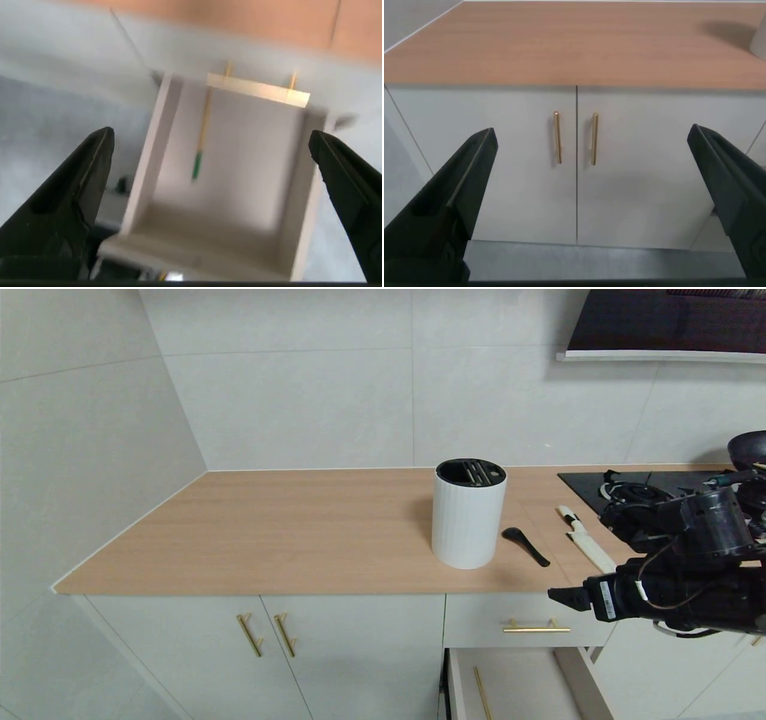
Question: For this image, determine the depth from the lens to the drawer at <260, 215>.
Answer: 24.4 inches

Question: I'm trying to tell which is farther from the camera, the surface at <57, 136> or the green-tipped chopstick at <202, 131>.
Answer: the surface at <57, 136>

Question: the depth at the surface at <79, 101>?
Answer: 40.1 inches

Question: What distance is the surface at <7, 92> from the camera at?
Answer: 41.8 inches

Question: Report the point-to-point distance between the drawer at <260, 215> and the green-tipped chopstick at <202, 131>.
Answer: 9.8 inches

